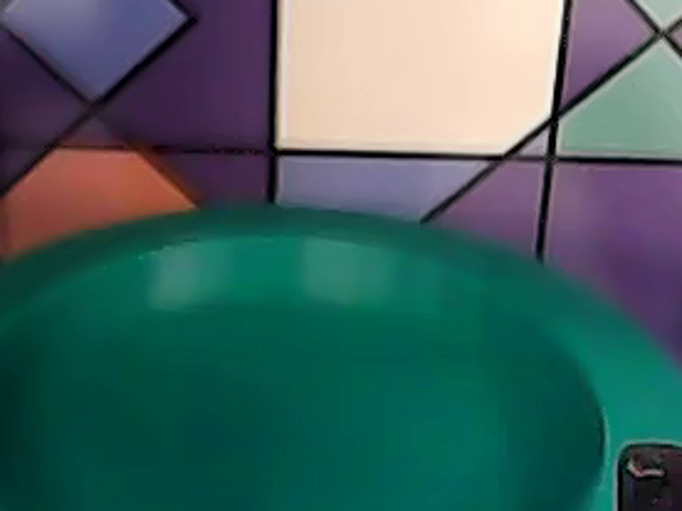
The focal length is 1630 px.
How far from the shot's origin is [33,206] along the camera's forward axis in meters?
0.365

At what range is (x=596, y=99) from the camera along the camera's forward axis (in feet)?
1.183

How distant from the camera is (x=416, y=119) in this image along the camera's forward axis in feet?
1.184

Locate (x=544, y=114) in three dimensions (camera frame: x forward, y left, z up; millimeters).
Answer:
(362, -46, 32)

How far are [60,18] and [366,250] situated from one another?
82 millimetres

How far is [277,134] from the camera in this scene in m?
0.360

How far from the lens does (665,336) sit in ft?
1.281

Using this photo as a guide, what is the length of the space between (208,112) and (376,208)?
0.044m

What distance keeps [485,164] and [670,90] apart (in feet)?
0.148

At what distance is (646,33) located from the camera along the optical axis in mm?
354

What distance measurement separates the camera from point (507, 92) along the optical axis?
0.359 meters

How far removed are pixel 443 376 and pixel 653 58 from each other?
87 mm

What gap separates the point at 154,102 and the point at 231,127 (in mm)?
18

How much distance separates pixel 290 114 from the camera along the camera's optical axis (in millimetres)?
359

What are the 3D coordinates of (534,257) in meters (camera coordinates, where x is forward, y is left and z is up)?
(0.378, -0.045, -0.001)

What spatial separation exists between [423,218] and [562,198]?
3.2 cm

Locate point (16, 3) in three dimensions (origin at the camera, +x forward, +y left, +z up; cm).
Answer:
(34.4, 6.9, 5.3)

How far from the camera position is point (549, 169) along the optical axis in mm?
368
